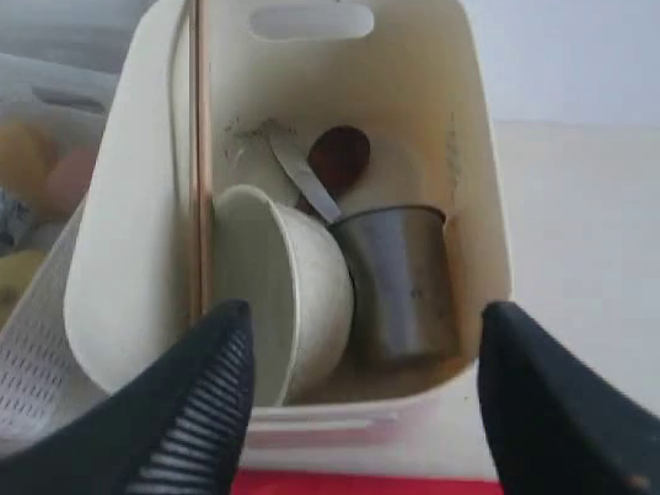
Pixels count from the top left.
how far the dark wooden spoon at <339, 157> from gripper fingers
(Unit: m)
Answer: 0.296 m
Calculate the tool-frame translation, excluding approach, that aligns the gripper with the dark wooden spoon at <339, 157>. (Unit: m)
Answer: left 0.014 m / down 0.058 m
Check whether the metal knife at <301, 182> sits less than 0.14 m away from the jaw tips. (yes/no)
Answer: no
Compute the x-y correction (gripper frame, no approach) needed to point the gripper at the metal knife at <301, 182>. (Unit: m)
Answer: left 0.041 m / down 0.078 m
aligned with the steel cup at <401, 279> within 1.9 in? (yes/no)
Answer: no
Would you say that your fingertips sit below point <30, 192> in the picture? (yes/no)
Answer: yes
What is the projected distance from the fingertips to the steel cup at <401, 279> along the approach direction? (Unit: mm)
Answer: 179 mm
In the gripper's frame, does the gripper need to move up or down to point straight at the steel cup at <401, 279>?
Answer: down
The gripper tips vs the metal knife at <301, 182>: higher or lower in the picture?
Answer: lower
